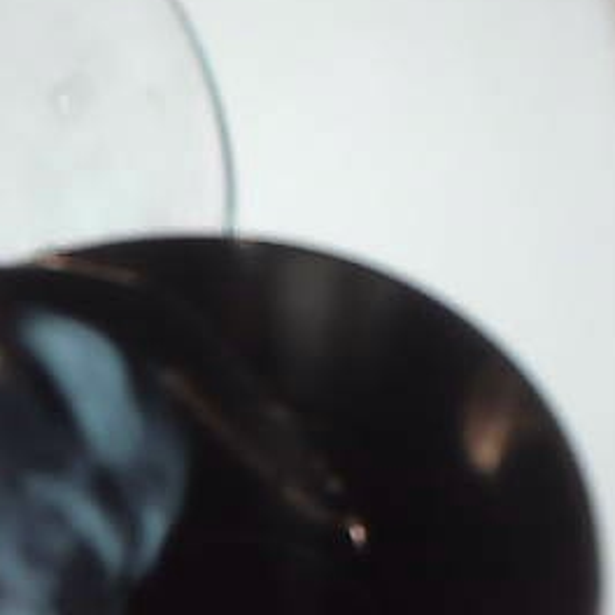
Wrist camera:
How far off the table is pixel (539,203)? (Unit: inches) Its height is 0.0 inches.
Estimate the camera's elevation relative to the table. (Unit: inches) It's 10.9 inches up.
